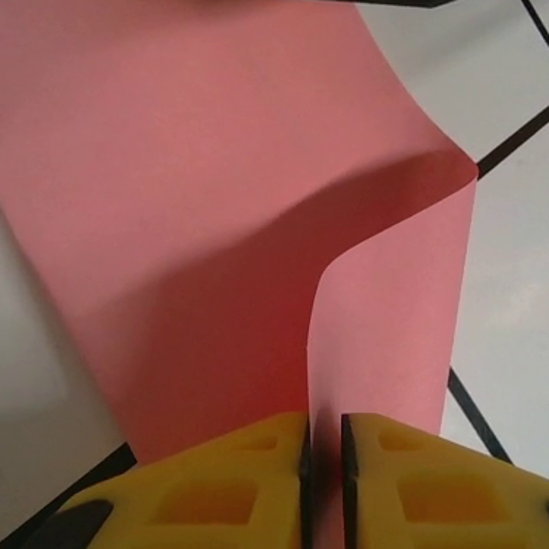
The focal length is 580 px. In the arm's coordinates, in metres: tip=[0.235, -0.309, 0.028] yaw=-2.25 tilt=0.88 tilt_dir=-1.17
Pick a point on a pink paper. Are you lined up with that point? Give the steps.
Pink paper: at (226, 191)
Spot straight below the gripper: (331, 438)
Gap right in the image ~ -0.014 m
Gap up in the image ~ 0.046 m
Image right, in the arm's axes = (cos(yaw), sin(yaw)) = (cos(-2.25), sin(-2.25)) = (-0.628, -0.778)
Image up, in the arm's axes = (-sin(yaw), cos(yaw)) = (0.778, -0.628)
Move = gap right * image right + gap up * image up = -0.014 * (-0.628, -0.778) + 0.046 * (0.778, -0.628) = (0.045, -0.018) m
New position = tip + move = (0.235, -0.309) + (0.045, -0.018) = (0.280, -0.327) m
Distance to move = sqrt(0.045**2 + (-0.018)**2) = 0.048 m
Lined up (within 0.02 m)? 0.048 >= 0.02, so no
